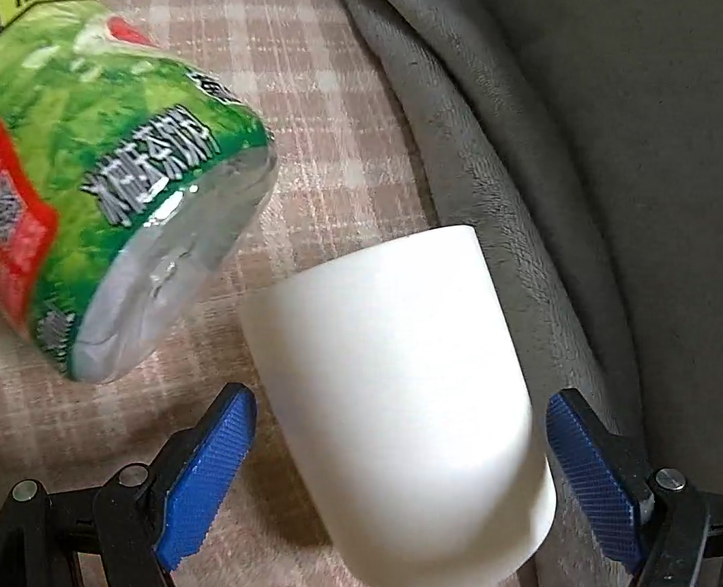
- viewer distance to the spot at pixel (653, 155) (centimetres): 12.4
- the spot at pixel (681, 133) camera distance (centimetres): 11.0
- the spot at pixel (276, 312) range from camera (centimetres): 9.5
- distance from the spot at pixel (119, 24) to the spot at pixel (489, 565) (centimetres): 17.0
